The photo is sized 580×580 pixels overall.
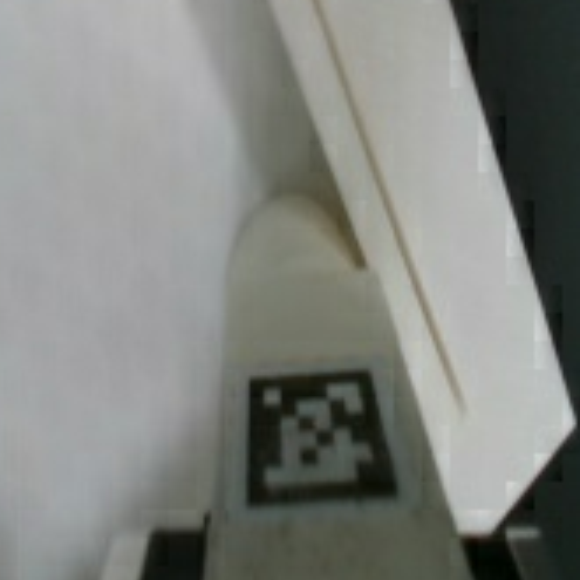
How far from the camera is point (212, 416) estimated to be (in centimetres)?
14.2

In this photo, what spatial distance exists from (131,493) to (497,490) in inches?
3.57

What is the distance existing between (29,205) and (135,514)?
52 mm

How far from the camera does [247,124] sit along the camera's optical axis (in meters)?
0.129

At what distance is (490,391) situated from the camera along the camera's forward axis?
124 mm

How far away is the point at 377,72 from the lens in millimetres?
106

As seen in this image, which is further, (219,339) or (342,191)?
(219,339)

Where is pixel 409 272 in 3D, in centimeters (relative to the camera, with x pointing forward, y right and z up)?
(11.5, 2.5, 0.2)

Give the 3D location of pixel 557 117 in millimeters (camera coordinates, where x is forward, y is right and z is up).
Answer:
(142, 68, 25)

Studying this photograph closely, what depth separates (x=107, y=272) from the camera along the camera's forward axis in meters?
0.133

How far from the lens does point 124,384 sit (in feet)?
0.455

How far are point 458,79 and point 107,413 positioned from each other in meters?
0.094

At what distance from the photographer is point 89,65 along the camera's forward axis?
0.403 feet

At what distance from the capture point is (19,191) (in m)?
0.127

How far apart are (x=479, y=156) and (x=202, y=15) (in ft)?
0.203

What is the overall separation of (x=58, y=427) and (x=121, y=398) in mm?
16

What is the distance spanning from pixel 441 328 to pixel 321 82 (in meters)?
0.040

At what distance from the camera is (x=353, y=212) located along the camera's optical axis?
0.111m

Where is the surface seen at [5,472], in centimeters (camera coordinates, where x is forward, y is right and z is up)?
(14.0, -7.2, -2.6)
